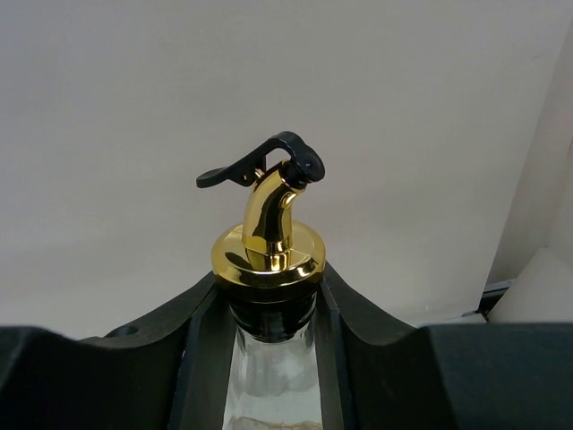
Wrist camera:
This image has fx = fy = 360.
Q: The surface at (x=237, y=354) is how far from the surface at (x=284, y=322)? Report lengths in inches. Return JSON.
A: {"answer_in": 1}
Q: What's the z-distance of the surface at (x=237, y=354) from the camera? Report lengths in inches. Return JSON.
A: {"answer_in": 5}
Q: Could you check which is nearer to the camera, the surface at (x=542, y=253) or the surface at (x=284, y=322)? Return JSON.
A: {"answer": "surface at (x=284, y=322)"}
